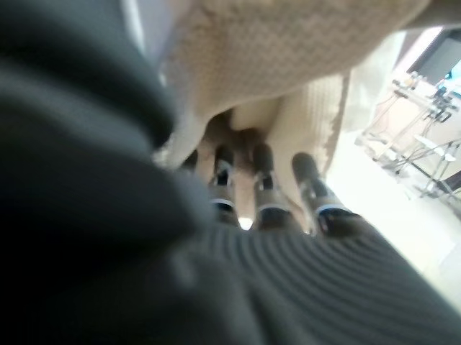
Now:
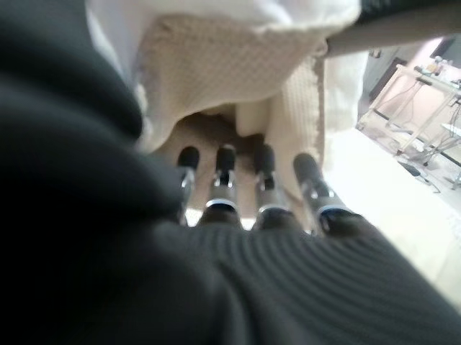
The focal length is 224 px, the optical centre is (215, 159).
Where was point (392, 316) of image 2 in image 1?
on the gripper
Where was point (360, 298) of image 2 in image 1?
on the gripper
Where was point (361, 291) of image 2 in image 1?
on the gripper
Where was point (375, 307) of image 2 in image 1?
on the gripper
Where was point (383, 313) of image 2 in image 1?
on the gripper
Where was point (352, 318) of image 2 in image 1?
on the gripper
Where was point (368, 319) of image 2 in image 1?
on the gripper
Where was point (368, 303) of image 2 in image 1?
on the gripper
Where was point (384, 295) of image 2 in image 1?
on the gripper
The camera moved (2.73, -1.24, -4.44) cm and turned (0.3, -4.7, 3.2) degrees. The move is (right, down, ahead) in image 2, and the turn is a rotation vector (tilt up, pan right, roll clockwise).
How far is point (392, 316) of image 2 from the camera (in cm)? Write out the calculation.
Match in image 1: it moves with the camera, so can't triangulate
Estimated depth ≈ 4.6 cm
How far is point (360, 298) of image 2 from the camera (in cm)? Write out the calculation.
Match in image 1: it moves with the camera, so can't triangulate
Estimated depth ≈ 5.0 cm
